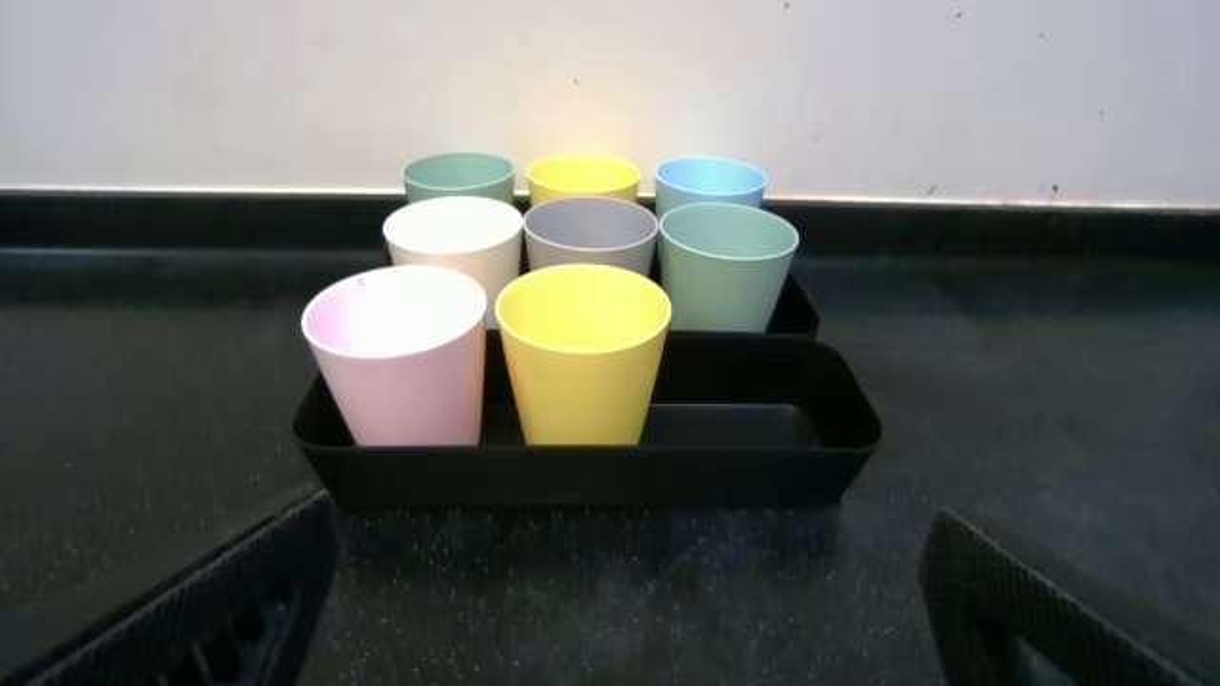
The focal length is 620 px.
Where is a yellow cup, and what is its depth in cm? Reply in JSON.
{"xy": [582, 313], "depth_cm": 29.3}
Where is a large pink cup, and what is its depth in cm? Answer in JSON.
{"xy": [391, 324], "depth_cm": 28.1}
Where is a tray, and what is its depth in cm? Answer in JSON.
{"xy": [765, 425], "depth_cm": 33.1}
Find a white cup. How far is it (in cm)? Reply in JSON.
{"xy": [454, 231], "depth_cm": 35.3}
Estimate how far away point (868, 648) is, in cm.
23.1
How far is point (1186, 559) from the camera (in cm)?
27.0
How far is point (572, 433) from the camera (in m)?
0.262
